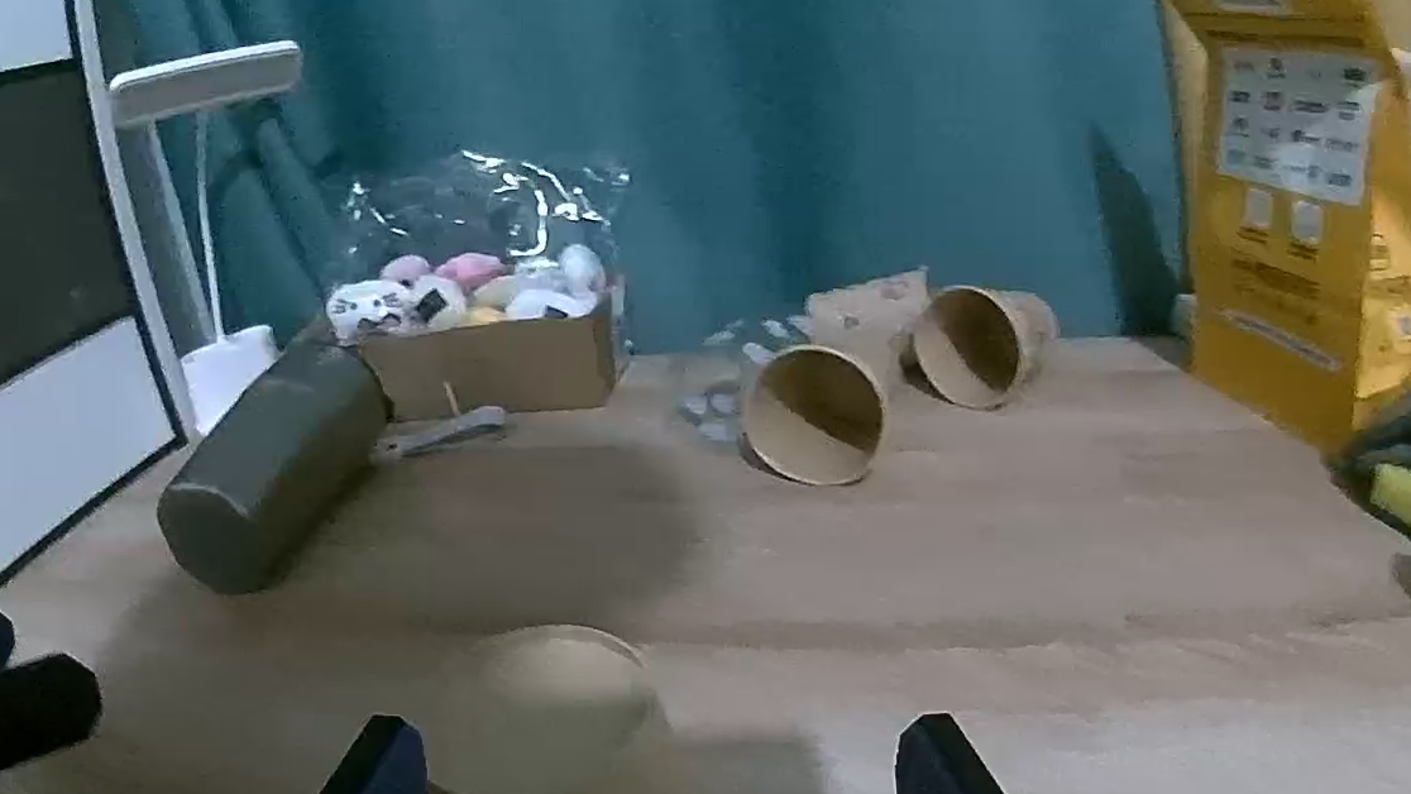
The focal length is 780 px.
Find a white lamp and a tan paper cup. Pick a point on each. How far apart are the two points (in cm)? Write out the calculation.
White lamp: pixel (197, 84), depth: about 43.2 cm
Tan paper cup: pixel (814, 410), depth: about 40.7 cm
Difference across the image: about 49.5 cm
Depth difference = 43.2 - 40.7 = 2.5 cm
Straight-line distance = sqrt(difference across the image^2 + depth difference^2) = sqrt(49.5^2 + 2.5^2) = 49.6 cm
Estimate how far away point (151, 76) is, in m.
0.397
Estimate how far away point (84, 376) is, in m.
0.508
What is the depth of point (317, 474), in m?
0.405
